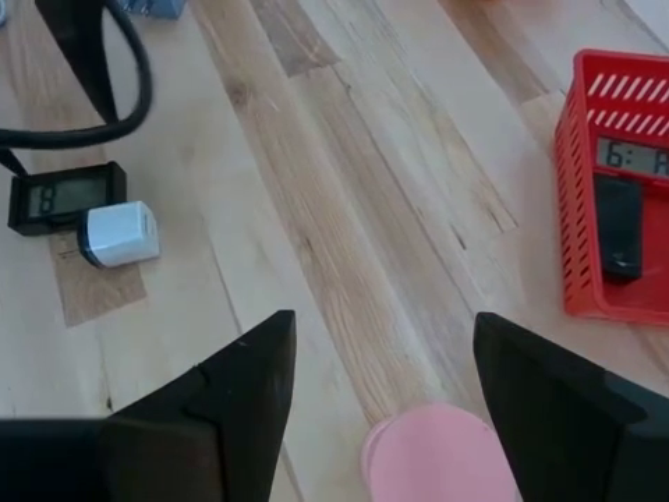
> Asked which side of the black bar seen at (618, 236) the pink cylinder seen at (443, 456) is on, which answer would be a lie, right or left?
Right
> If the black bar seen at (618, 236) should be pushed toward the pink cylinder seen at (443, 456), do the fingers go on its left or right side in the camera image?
Right
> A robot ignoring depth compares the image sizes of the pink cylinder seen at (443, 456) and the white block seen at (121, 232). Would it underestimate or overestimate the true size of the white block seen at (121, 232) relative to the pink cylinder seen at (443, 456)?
Underestimate
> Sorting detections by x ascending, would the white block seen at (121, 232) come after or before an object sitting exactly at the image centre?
Before
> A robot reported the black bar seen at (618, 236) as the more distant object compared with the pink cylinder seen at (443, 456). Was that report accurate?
Yes
